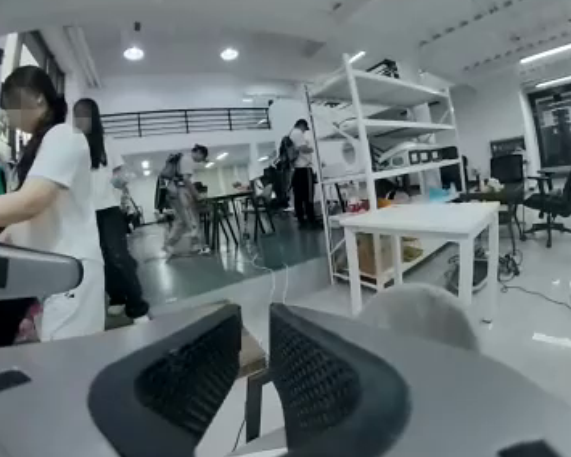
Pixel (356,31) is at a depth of 2.440 metres.
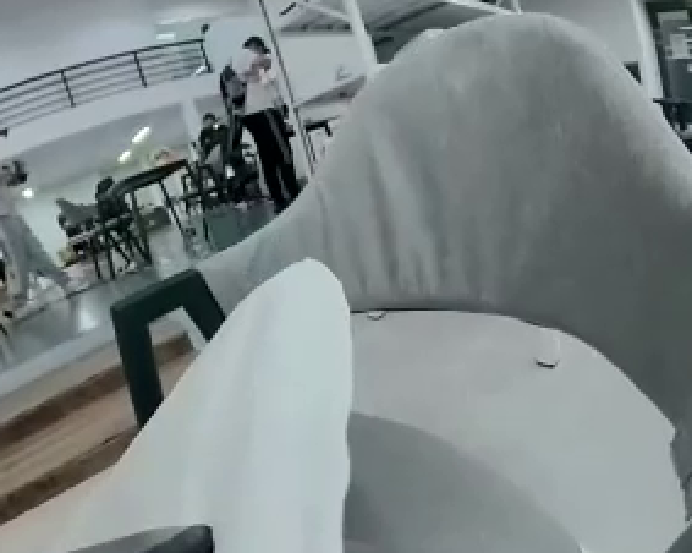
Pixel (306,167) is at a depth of 2.134 metres.
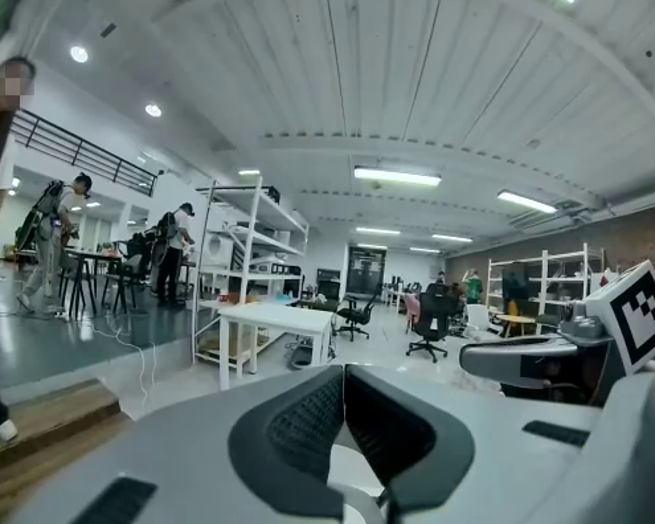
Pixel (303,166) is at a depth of 3.351 metres.
